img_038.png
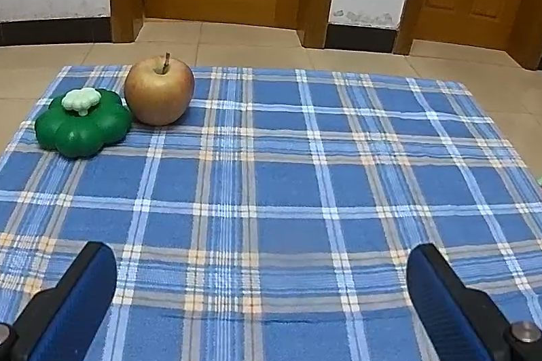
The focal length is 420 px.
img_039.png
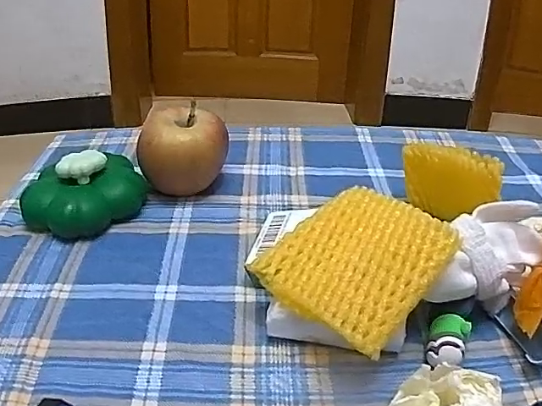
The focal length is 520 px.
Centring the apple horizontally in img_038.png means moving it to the right.
